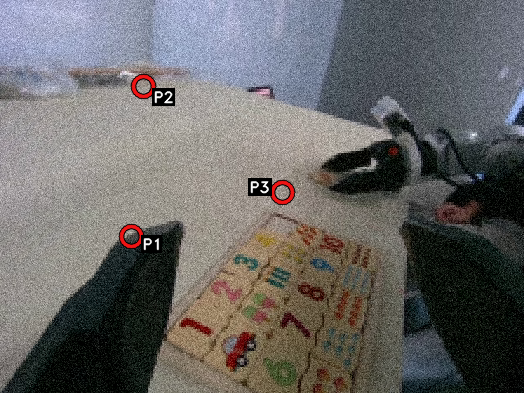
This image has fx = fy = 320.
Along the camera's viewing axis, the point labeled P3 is 39.7 centimetres out.
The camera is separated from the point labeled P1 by 7.9 centimetres.
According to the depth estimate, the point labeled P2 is 73.5 centimetres from the camera.
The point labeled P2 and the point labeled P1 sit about 74.5 centimetres from each other.
